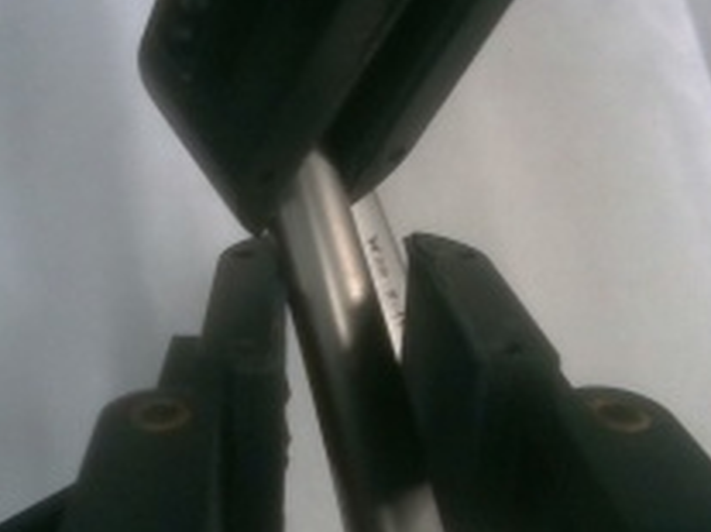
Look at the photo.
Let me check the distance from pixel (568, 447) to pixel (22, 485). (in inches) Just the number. 3
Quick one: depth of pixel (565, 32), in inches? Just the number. 8
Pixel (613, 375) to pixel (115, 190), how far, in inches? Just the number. 5
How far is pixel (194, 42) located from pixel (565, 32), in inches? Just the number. 6
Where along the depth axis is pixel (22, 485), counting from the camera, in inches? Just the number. 4
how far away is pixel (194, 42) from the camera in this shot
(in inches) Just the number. 3
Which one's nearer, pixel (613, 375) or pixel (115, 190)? pixel (115, 190)
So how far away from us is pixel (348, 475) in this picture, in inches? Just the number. 3
